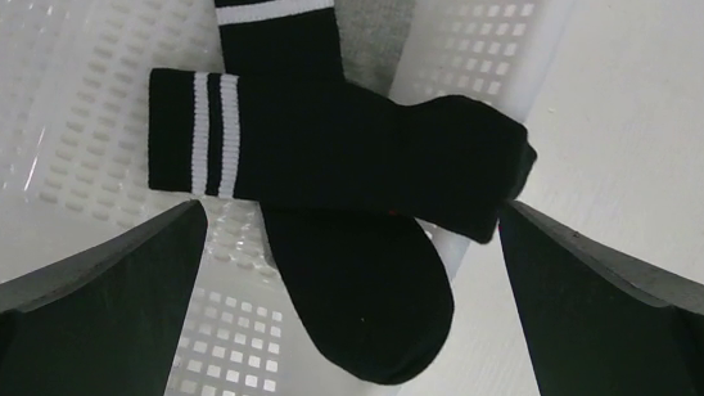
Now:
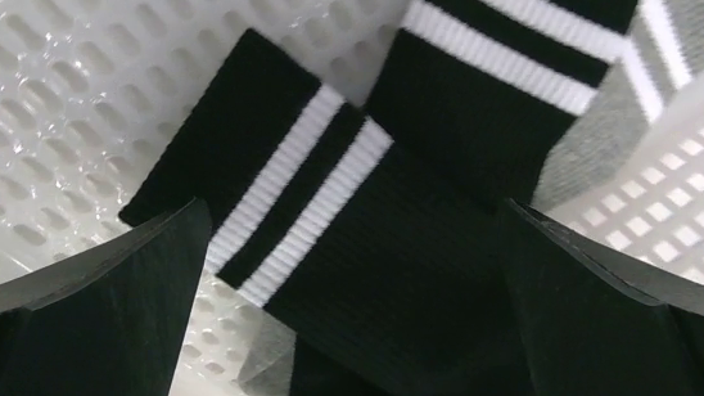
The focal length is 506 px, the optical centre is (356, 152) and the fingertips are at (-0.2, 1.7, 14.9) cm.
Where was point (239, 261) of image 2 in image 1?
[210, 180]
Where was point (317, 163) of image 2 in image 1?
[214, 109]
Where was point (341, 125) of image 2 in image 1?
[212, 84]
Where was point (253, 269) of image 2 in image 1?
[219, 181]
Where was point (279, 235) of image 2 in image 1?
[220, 155]
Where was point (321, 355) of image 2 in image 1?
[280, 209]
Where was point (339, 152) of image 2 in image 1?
[218, 96]
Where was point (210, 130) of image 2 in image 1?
[162, 123]
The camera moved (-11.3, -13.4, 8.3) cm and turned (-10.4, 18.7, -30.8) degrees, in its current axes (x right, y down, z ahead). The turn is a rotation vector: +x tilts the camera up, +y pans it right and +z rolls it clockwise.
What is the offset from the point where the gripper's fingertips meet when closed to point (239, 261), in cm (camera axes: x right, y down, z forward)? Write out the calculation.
In image 1: (210, 180)
Lens distortion: small
Corrected for the turn = (210, 180) rotated by (10.4, -18.7, 30.8) degrees = (42, -55)
Shift in y = -55 − 261 = -316 px
Pixels from centre = -55 − 152 = -207 px
Depth = (focal length × move down − pixels from centre × move ahead) ÷ shift = (506 × (-13.4) − (-207) × 8.3) ÷ (-316) = (-6780.4 − (-1718.1)) ÷ (-316) = -5062.3 ÷ (-316) = 16.0 cm
Right of the camera = (x − centre x) × depth ÷ focal length = (239 − 356) × 16.0 ÷ 506 = -3.7 cm
Down from the camera = (y − centre y) × depth ÷ focal length = (261 − 152) × 16.0 ÷ 506 = 3.4 cm
From the fingertips = (right, down, depth) − fingertips = (-3.7, 3.4, 16.0) − (-0.2, 1.7, 14.9) = (-3.5, 1.7, 1.1) cm
Between the fingers? no
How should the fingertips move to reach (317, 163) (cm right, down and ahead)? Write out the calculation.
In image 1: (214, 109)
Lens distortion: small
Corrected for the turn = (214, 109) rotated by (10.4, -18.7, 30.8) degrees = (88, -128)
Shift in y = -128 − 163 = -291 px
Pixels from centre = -128 − 152 = -280 px
Depth = (focal length × move down − pixels from centre × move ahead) ÷ shift = (506 × (-13.4) − (-280) × 8.3) ÷ (-291) = (-6780.4 − (-2324)) ÷ (-291) = -4456.4 ÷ (-291) = 15.3 cm
Right of the camera = (x − centre x) × depth ÷ focal length = (317 − 356) × 15.3 ÷ 506 = -1.2 cm
Down from the camera = (y − centre y) × depth ÷ focal length = (163 − 152) × 15.3 ÷ 506 = 0.3 cm
From the fingertips = (right, down, depth) − fingertips = (-1.2, 0.3, 15.3) − (-0.2, 1.7, 14.9) = (-1.0, -1.4, 0.4) cm
Between the fingers? maybe
